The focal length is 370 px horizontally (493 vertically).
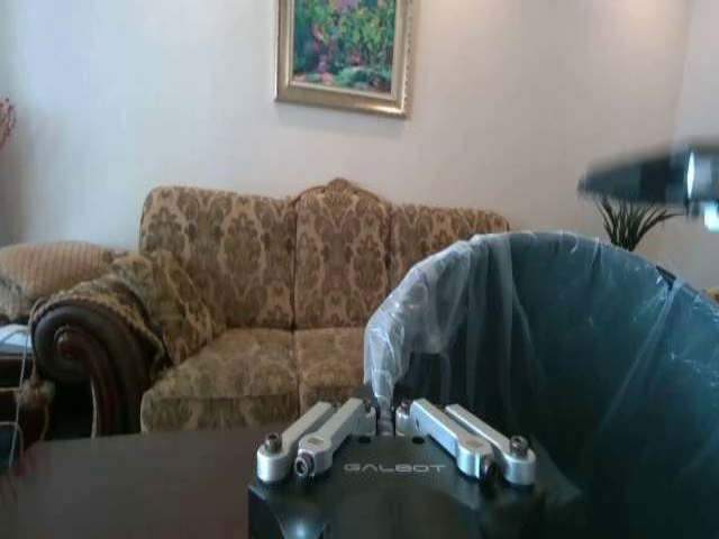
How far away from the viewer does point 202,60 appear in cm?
204.7

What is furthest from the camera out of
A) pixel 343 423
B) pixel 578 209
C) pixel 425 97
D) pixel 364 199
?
pixel 578 209

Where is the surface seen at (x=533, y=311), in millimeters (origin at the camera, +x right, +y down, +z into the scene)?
(141, 26, 302)

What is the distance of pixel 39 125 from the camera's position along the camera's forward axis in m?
1.902

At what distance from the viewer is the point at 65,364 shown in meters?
1.221

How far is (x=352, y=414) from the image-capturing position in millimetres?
207

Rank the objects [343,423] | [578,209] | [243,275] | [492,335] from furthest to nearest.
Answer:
[578,209], [243,275], [492,335], [343,423]

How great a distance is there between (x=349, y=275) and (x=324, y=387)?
0.698 m

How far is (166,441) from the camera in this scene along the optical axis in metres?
0.850

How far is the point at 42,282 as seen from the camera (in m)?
1.487

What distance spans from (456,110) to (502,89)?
355mm

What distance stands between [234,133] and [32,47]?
1.000 meters

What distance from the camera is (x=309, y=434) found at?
0.200m

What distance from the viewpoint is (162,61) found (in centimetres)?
200.0

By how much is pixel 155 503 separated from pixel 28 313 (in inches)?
48.38

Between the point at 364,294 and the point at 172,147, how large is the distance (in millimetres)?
1241

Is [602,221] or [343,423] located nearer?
[343,423]

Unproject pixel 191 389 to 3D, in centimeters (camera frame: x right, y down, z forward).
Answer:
(-60.3, 31.6, 128.6)

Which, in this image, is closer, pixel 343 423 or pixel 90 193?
pixel 343 423

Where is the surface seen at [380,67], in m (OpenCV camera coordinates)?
(0.110, -0.937, 2.263)

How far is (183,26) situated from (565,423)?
7.649 ft

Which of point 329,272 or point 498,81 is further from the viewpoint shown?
point 498,81

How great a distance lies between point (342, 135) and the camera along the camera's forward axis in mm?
2272
